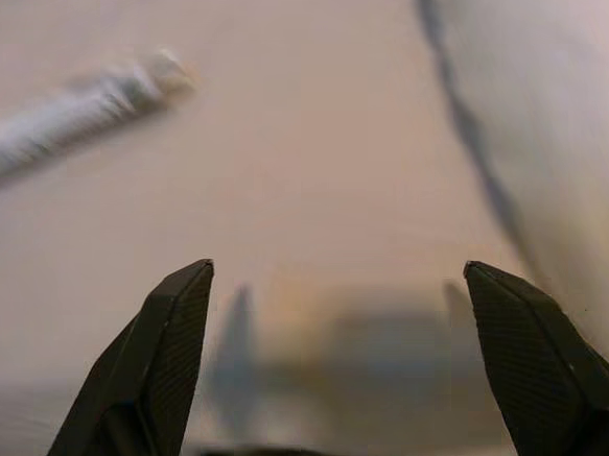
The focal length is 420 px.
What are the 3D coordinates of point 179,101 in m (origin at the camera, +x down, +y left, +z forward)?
(-0.060, 0.060, 0.200)

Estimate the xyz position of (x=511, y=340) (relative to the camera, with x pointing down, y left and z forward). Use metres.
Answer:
(0.023, -0.042, 0.086)

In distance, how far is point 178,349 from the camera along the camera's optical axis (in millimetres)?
80

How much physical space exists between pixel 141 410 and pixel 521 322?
0.231 ft

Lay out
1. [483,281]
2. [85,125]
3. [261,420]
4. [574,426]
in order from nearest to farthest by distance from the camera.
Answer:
[574,426] < [483,281] < [261,420] < [85,125]

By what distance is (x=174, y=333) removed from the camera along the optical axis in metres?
0.079

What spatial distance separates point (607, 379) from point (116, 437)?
0.077 m

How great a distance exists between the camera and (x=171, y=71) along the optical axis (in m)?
0.201

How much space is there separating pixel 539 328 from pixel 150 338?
70 mm

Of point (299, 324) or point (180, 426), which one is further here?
point (299, 324)

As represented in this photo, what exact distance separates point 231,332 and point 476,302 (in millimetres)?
80

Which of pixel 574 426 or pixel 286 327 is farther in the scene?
pixel 286 327

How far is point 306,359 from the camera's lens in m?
0.139

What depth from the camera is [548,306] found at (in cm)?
8.1

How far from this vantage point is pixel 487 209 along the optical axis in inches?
5.63

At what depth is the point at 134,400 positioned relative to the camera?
6.4cm

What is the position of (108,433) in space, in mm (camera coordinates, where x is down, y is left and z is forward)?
(31, 30, 63)

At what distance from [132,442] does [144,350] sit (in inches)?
0.56

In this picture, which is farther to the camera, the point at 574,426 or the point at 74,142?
the point at 74,142

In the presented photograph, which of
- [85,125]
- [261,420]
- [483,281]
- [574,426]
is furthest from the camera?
[85,125]

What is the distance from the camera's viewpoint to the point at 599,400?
6.4 centimetres

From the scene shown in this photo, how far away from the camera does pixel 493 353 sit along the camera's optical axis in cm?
9.5

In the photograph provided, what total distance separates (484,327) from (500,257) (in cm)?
4.1
